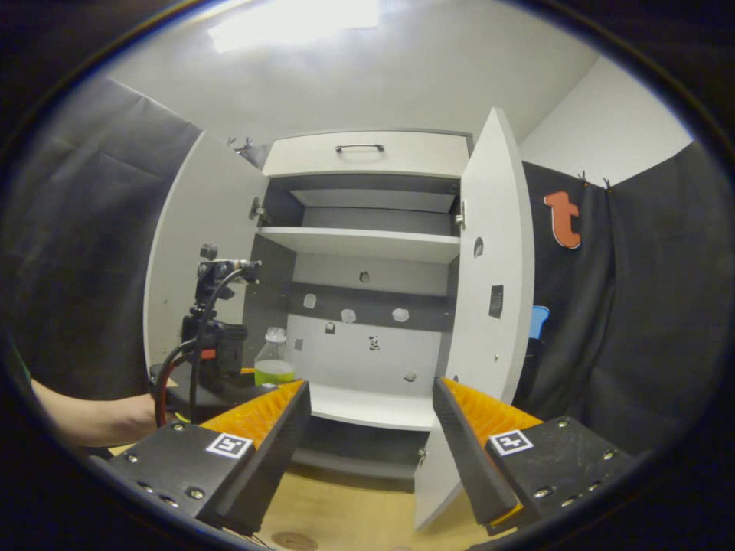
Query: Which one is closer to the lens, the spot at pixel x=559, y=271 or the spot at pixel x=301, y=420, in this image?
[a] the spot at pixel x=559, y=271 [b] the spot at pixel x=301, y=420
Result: [b] the spot at pixel x=301, y=420
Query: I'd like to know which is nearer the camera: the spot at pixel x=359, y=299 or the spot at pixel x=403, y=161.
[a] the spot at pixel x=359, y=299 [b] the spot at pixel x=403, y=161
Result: [b] the spot at pixel x=403, y=161
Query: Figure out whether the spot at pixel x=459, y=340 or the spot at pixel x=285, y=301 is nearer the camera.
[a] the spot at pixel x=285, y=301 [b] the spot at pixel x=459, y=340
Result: [b] the spot at pixel x=459, y=340
